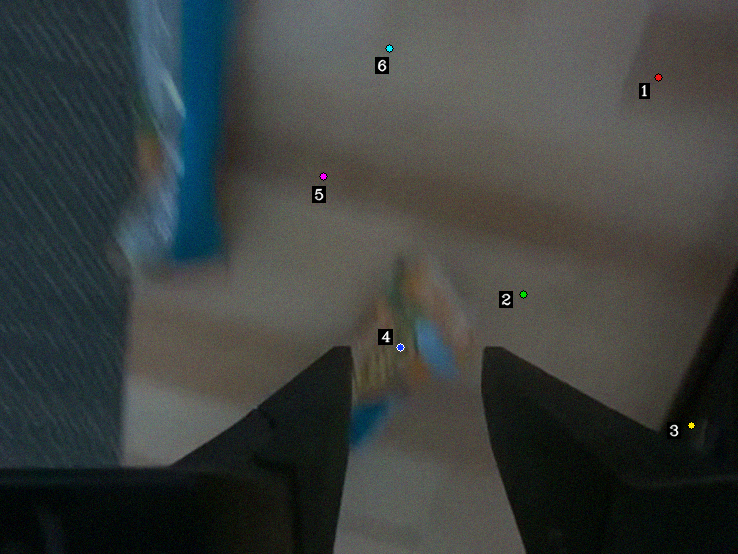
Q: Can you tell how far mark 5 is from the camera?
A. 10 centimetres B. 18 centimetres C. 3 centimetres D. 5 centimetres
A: B
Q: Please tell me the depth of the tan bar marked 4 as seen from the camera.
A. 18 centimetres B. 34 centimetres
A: A
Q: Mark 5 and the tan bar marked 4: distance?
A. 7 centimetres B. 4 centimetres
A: A
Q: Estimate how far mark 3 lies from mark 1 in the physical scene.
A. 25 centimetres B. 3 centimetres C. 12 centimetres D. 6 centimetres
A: C
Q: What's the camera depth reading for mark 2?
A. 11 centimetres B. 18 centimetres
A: B
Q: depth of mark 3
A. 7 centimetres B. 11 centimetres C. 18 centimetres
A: C
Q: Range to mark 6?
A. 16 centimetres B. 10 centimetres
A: A
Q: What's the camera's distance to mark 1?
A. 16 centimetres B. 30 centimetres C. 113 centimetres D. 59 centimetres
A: A
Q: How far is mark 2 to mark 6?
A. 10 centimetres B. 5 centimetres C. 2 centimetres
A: A
